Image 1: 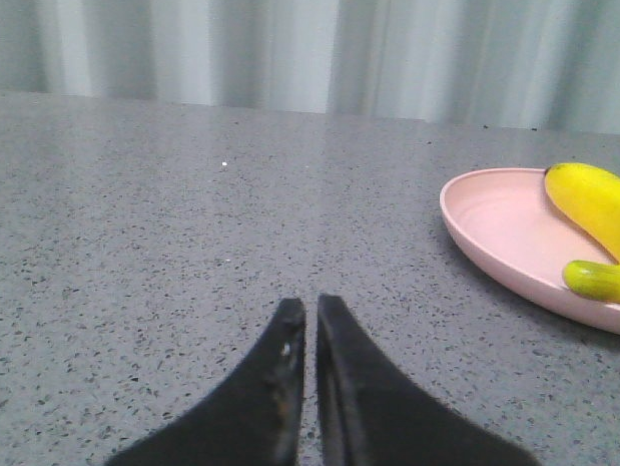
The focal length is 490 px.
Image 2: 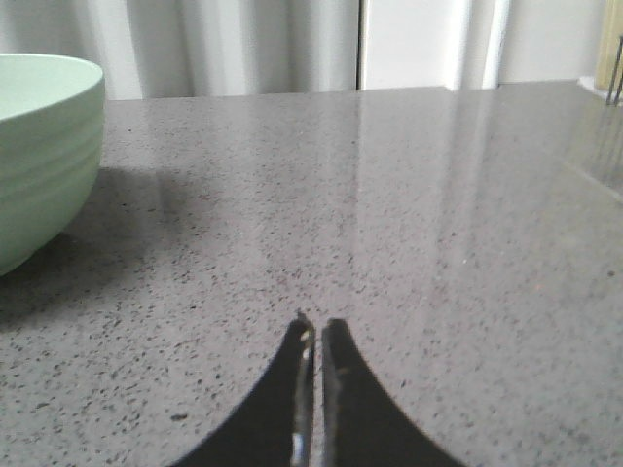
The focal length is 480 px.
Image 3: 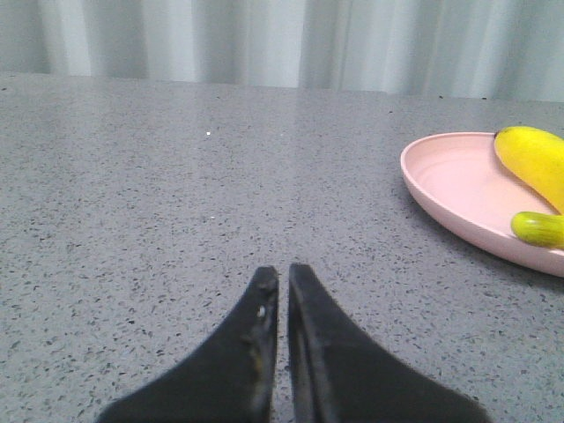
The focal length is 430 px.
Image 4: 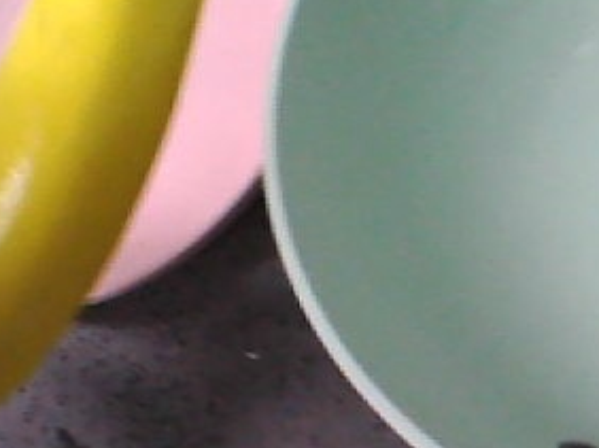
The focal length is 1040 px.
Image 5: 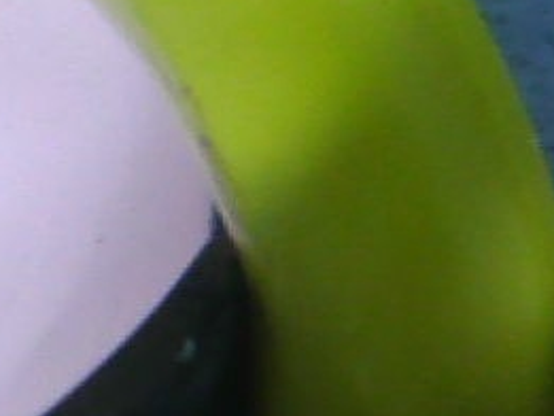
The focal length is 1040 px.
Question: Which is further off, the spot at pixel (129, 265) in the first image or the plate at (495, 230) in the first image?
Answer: plate at (495, 230) in the first image

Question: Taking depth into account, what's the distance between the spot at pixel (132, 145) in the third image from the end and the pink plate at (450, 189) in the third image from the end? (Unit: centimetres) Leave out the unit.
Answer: 27.3

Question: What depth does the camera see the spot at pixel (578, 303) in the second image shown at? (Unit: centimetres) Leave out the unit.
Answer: 24.5

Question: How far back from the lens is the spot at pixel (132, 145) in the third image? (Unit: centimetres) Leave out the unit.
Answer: 39.1

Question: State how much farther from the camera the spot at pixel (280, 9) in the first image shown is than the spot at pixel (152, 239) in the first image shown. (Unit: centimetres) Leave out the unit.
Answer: 28.5

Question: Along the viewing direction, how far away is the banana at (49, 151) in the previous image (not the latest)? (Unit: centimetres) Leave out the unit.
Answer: 22.0

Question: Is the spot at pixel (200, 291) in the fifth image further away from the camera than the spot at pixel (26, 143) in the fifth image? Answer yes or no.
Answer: no

